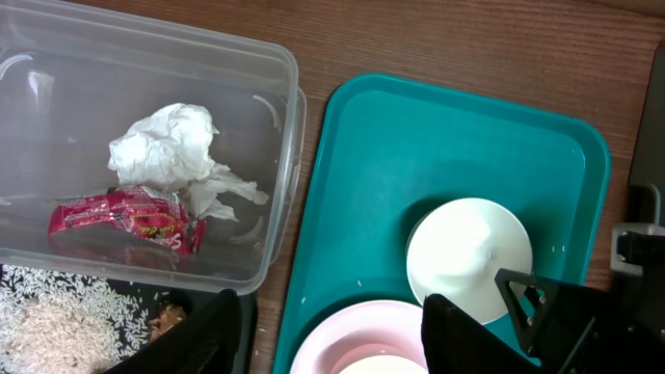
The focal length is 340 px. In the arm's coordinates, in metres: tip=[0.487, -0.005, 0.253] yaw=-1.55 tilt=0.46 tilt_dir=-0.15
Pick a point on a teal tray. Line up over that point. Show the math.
Teal tray: at (428, 144)
Spot straight below the gripper: (311, 219)
Offset right in the picture: about 0.122 m
Offset up in the picture: about 0.078 m
Picture right, in the arm's axes = (cos(yaw), sin(yaw)) = (cos(-1.55), sin(-1.55)) = (0.021, -1.000)
Picture up, in the arm's axes = (-sin(yaw), cos(yaw)) = (1.000, 0.021)
Move = offset right * picture right + offset up * picture up = 0.122 * (0.021, -1.000) + 0.078 * (1.000, 0.021) = (0.081, -0.120) m
Goal = tip + move = (0.487, -0.005) + (0.081, -0.120) = (0.568, -0.125) m
Distance to move = sqrt(0.081^2 + (-0.120)^2) = 0.145 m
Lined up already (within 0.02 m)? 0.145 >= 0.02, so no
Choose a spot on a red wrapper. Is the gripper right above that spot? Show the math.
Red wrapper: at (143, 212)
Spot straight below the gripper: (311, 219)
Offset right in the picture: about -0.146 m
Offset up in the picture: about 0.009 m
Picture right, in the arm's axes = (cos(yaw), sin(yaw)) = (cos(-1.55), sin(-1.55)) = (0.021, -1.000)
Picture up, in the arm's axes = (-sin(yaw), cos(yaw)) = (1.000, 0.021)
Move = offset right * picture right + offset up * picture up = -0.146 * (0.021, -1.000) + 0.009 * (1.000, 0.021) = (0.006, 0.146) m
Goal = tip + move = (0.487, -0.005) + (0.006, 0.146) = (0.493, 0.141) m
Distance to move = sqrt(0.006^2 + 0.146^2) = 0.146 m
Lined up (within 0.02 m)? 0.146 >= 0.02, so no
